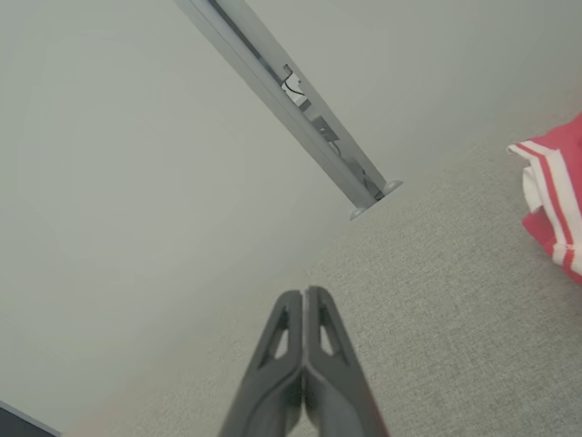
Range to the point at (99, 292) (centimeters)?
86.3 centimeters.
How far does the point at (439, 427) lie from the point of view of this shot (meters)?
Its depth is about 0.207 meters.
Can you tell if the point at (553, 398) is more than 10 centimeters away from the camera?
Yes.
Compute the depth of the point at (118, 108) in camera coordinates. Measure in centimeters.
The point at (118, 108) sits about 70.8 centimeters away.
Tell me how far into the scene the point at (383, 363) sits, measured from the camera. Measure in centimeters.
Looks like 26.4 centimeters.
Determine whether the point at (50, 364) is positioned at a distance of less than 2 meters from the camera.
Yes.
